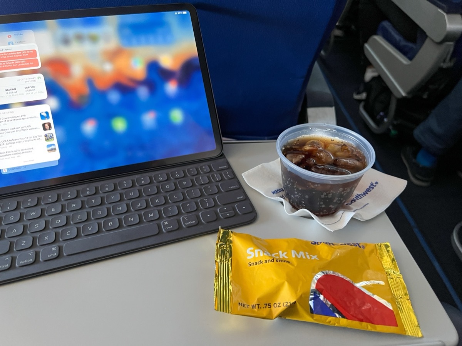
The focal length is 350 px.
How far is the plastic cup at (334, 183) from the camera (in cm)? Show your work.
Endpoints: (278, 156), (375, 156)
Actual size ~ 13.4 cm
Size in pixels = 375 - 278 = 97 px
Depth = focal length * actual size / size in pixels = 350 * 13.4 / 97 = 48.4 cm
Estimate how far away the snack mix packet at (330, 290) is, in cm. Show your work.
Endpoints: (215, 268), (407, 290)
Actual size ~ 21.3 cm
Size in pixels = sqrt((407 - 215)**2 + (290 - 268)**2) = 193 px
Depth = focal length * actual size / size in pixels = 350 * 21.3 / 193 = 38.6 cm
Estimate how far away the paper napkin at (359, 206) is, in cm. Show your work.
Endpoints: (241, 174), (401, 192)
Actual size ~ 24.6 cm
Size in pixels = sqrt((401 - 241)**2 + (192 - 174)**2) = 161 px
Depth = focal length * actual size / size in pixels = 350 * 24.6 / 161 = 53.5 cm
